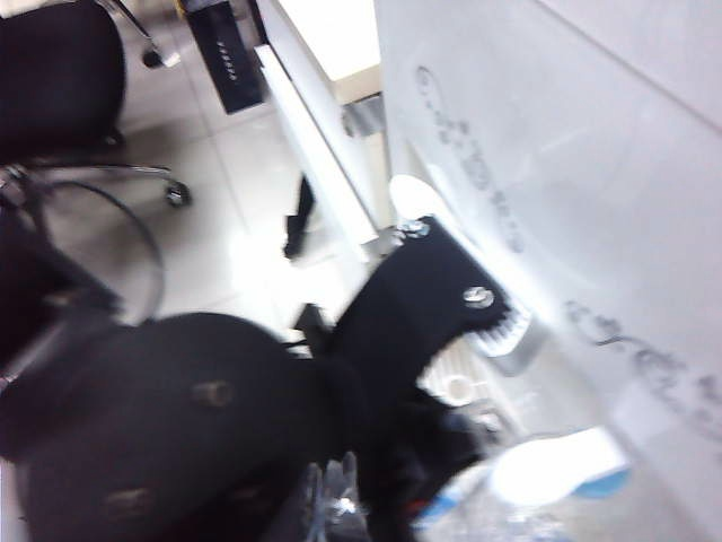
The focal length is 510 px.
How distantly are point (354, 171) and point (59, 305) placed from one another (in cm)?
40.2

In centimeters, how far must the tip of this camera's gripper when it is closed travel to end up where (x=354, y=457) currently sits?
9.4

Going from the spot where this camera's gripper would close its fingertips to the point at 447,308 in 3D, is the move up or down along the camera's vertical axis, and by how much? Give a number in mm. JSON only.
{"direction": "up", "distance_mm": 23}

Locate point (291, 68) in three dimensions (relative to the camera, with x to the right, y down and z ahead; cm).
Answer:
(-9.7, -25.7, 65.7)

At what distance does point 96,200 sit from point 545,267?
1472mm

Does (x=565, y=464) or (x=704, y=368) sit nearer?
(x=704, y=368)

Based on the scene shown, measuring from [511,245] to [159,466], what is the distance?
13.4 cm

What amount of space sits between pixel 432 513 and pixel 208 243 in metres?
1.169

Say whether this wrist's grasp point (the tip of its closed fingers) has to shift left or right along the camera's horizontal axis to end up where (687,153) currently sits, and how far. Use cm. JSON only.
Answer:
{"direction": "right", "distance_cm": 7.0}

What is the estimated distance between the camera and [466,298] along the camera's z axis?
0.177 metres

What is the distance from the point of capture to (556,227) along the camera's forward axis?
152 millimetres

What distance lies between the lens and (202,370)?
114 millimetres

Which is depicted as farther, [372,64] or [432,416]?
[372,64]

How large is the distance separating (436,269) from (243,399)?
0.320 feet

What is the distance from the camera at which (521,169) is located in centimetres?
15.8

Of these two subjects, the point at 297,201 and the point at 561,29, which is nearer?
the point at 561,29

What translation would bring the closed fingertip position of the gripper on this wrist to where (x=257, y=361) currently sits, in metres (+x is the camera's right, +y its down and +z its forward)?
(-0.017, -0.015, 0.026)

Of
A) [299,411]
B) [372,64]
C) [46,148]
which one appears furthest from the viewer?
[46,148]

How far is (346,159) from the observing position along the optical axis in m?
0.550

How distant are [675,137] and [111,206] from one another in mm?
1489

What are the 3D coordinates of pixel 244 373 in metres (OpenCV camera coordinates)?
(-0.028, 0.024, 0.118)

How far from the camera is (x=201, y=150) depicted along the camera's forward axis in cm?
144.9

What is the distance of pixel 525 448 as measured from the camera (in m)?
0.179

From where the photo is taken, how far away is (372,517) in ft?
0.628

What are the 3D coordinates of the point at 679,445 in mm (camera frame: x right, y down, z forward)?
(85, 48, 139)

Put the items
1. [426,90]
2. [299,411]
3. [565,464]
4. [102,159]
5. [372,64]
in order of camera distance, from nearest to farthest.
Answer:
[299,411]
[565,464]
[426,90]
[372,64]
[102,159]

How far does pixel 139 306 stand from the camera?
118.9cm
